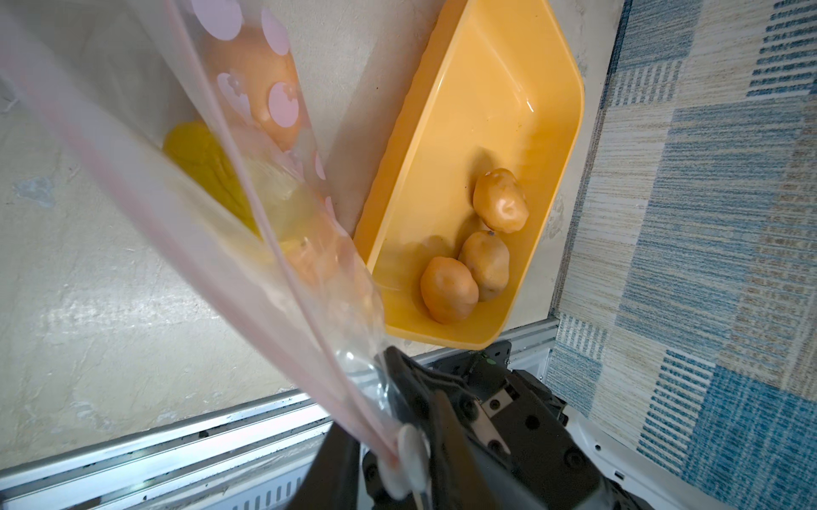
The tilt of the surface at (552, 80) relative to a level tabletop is 83 degrees.
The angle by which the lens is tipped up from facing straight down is 41 degrees.
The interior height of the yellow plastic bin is 68 mm.
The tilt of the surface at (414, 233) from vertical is 89 degrees.
